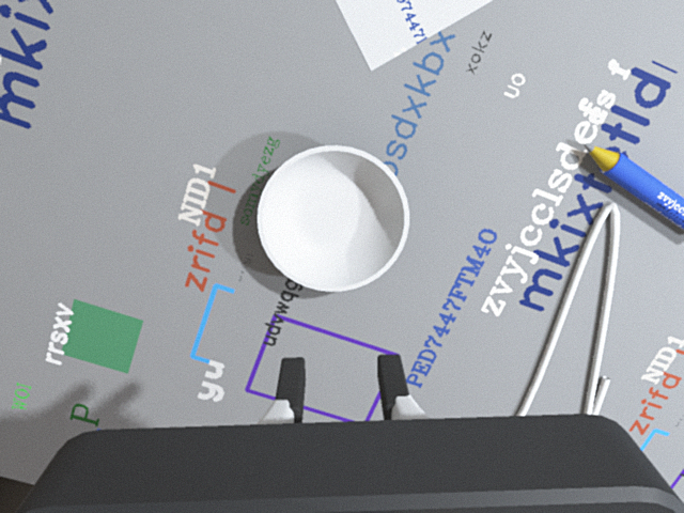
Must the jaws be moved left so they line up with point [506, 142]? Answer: No.
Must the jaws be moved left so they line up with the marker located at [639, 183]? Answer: No.
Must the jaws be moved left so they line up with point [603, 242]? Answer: No.
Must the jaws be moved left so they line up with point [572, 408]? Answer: No.
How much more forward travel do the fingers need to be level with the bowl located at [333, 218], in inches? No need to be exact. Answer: 7in.
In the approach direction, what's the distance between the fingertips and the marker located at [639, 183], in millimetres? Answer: 178mm.
